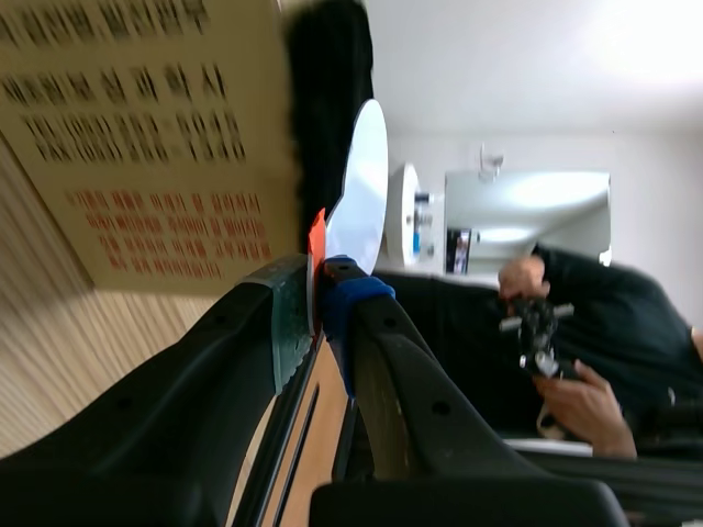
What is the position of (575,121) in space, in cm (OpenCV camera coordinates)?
(107.3, -69.3, 210.9)

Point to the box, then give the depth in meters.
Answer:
(144, 144), 0.130 meters

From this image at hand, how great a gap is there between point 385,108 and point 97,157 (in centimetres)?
216.4

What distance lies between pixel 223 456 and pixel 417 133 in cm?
250.6

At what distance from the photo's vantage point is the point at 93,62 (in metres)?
0.116

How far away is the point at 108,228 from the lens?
6.15 inches

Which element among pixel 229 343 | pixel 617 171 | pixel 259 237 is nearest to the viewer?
pixel 229 343

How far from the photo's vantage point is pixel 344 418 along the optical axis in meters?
0.695

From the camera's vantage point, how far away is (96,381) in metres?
0.187

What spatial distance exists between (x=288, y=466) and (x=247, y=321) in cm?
39.9

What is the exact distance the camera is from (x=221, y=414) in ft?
0.249

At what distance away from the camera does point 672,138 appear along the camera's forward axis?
2142 mm

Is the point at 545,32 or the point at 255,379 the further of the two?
the point at 545,32

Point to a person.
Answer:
[593, 331]

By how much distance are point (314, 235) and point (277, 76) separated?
0.136ft

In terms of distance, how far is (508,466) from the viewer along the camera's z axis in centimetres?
5.6

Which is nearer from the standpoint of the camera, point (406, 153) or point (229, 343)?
point (229, 343)

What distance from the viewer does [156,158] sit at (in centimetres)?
13.2

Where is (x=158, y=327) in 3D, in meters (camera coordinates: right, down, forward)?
(-0.106, 0.036, 0.228)
